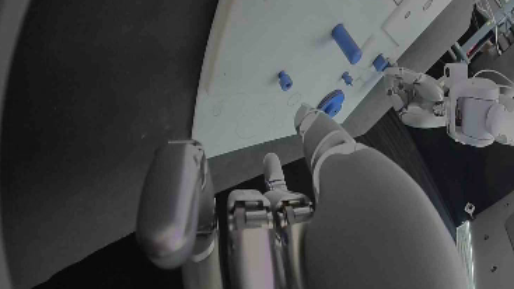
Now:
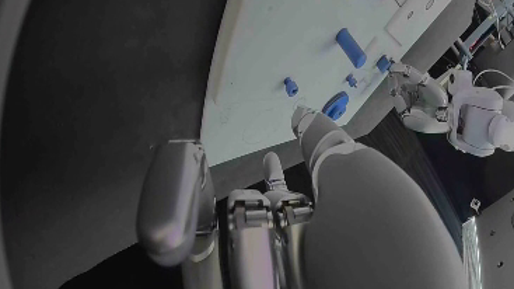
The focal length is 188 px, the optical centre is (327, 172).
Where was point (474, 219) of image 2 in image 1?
[468, 223]
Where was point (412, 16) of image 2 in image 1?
[409, 15]
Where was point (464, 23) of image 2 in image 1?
[462, 26]
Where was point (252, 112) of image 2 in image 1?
[246, 106]
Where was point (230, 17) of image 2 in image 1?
[224, 7]
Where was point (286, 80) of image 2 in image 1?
[280, 74]
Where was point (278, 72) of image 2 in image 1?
[272, 65]
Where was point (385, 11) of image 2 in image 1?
[382, 9]
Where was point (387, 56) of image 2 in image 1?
[383, 55]
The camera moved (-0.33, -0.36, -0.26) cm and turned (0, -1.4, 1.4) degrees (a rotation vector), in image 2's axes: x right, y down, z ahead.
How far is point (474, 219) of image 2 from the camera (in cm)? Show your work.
In image 1: (468, 223)
Lens distortion: too large to triangulate
Estimated depth ~ 268.7 cm
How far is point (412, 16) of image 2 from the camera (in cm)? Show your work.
In image 1: (409, 15)
Lens distortion: too large to triangulate
Estimated depth ~ 24.5 cm
